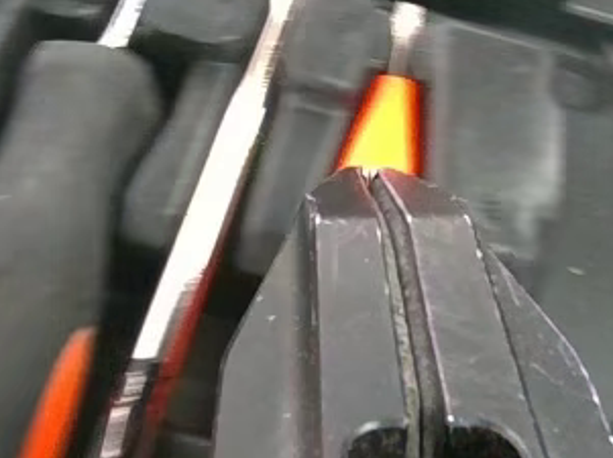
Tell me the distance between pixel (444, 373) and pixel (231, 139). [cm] Approximately 5.7 cm.
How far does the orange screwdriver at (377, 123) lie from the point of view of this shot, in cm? Looks like 11.7 cm.
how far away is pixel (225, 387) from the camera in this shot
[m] Maybe 0.083 m.
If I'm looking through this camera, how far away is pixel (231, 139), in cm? Estimated at 11.4 cm.
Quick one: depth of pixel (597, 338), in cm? Pixel (597, 338) sits about 11.7 cm away.
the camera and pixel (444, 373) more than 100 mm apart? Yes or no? No.
